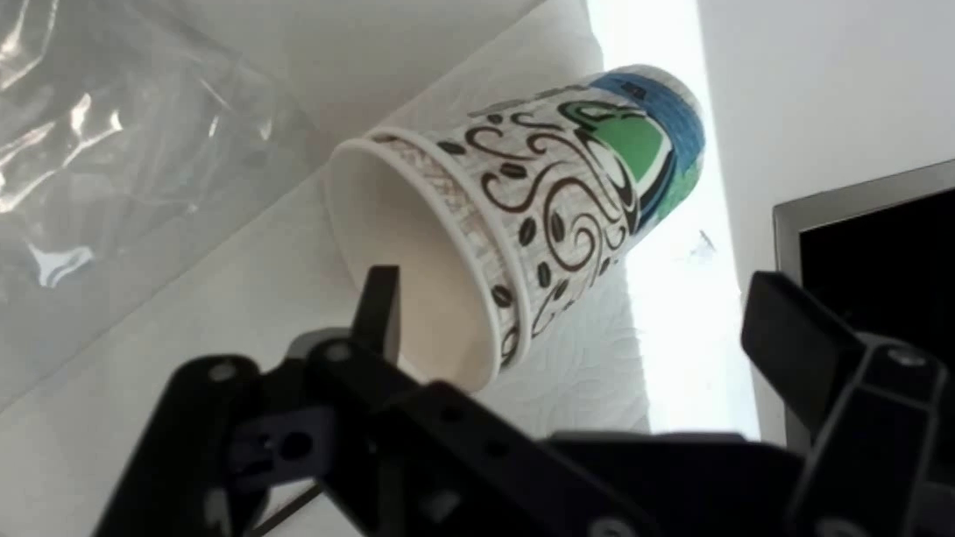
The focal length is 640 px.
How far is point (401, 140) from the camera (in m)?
0.18
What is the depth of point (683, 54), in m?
0.31
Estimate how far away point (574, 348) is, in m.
0.29
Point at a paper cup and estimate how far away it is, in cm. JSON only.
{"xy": [505, 201], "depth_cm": 17.7}
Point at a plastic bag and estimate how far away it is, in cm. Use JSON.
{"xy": [93, 141], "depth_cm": 20.7}
